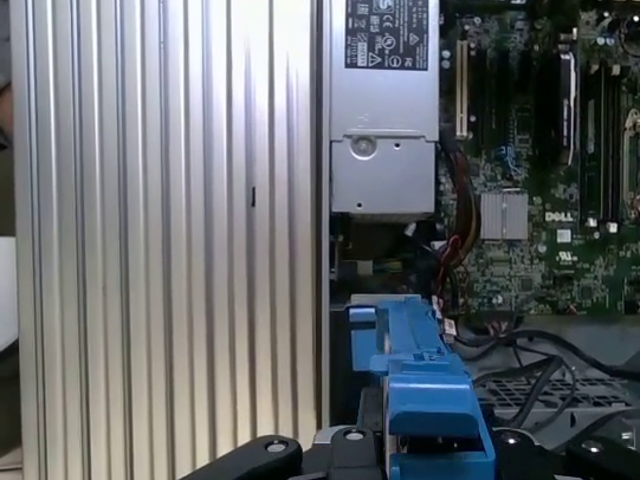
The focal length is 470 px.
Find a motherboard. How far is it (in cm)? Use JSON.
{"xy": [629, 220], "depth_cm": 44.7}
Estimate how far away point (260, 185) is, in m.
0.464
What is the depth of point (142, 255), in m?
0.462
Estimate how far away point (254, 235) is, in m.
0.469
